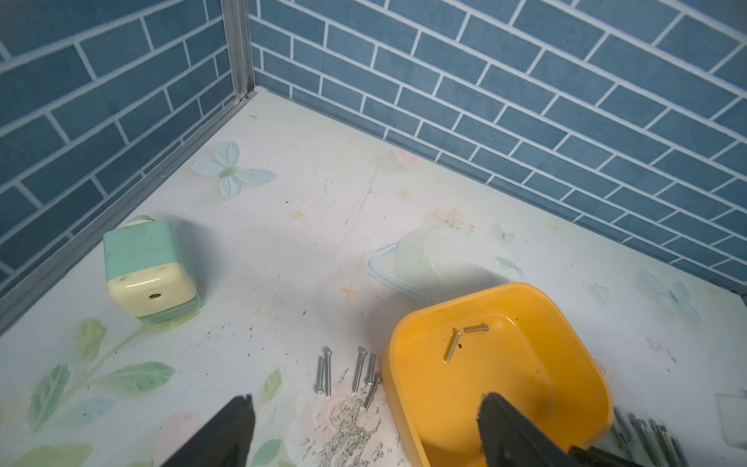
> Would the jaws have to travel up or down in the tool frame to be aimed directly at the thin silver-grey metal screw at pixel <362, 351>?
down
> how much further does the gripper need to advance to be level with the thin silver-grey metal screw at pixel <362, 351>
about 0.164 meters
